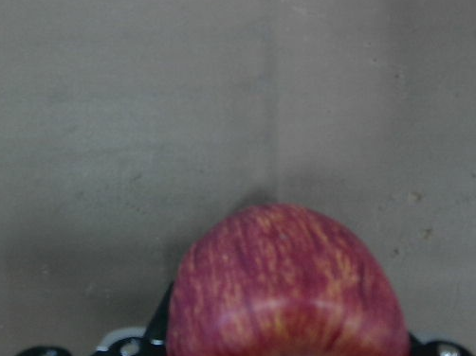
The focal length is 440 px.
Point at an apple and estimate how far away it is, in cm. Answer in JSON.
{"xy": [285, 303], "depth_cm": 9.9}
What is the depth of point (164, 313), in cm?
12.1
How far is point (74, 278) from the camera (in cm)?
16.0
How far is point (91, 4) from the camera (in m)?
0.14
